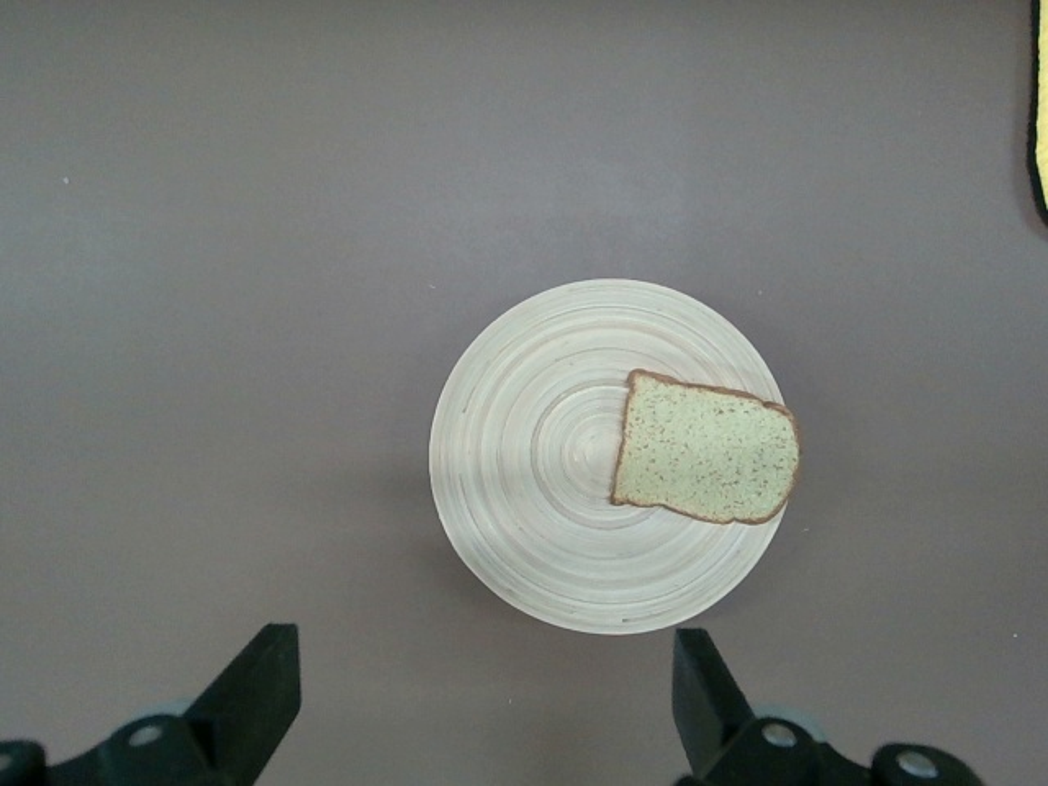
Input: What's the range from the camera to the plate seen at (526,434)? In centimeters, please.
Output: 54.8 centimeters.
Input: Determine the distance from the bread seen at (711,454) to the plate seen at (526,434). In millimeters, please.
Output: 154 millimeters.
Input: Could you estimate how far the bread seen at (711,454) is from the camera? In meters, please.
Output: 0.510 meters.
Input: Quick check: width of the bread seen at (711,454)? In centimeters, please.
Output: 13.9 centimeters.
